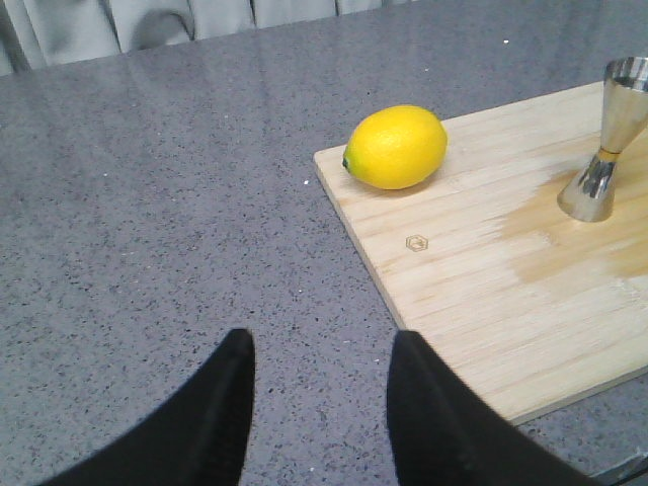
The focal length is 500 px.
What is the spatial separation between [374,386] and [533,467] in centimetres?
26.5

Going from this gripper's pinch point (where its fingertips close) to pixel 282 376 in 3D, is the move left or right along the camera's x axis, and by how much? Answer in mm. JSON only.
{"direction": "left", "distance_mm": 27}

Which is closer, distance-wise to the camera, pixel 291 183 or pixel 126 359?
pixel 126 359

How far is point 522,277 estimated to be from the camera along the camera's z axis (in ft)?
1.17

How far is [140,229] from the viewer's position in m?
0.43

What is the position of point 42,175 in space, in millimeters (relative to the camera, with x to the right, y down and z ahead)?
(-271, -45, 483)

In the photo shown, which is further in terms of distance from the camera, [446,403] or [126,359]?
[126,359]

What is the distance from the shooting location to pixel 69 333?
1.172 feet

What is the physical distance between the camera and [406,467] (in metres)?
0.10

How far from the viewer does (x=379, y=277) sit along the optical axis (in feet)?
1.19

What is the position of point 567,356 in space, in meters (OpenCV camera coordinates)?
(0.151, 0.084, 0.314)

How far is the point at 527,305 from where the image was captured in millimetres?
341

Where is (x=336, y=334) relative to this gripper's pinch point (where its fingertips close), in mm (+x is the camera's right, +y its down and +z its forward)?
(9, 45, 233)

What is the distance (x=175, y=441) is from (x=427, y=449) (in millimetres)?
41

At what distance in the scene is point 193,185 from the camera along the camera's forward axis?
46.6 cm

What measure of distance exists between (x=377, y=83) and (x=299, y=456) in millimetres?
424

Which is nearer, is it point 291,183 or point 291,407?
point 291,407

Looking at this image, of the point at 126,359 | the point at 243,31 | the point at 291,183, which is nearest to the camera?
the point at 126,359

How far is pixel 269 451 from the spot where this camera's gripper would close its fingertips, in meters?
0.21

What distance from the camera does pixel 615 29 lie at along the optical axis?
65.7 cm

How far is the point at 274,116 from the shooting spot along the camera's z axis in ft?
1.78

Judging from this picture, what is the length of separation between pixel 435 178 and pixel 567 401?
0.20 meters

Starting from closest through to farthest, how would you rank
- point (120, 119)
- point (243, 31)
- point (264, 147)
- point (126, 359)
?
point (126, 359), point (264, 147), point (120, 119), point (243, 31)

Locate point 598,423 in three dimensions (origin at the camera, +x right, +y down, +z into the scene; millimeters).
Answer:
(163, 119, 299)

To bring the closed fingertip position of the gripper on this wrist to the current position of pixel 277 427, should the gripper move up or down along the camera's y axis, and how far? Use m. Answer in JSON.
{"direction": "down", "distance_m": 0.092}

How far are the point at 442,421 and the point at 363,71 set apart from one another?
1.865 feet

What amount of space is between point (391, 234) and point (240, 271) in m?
0.12
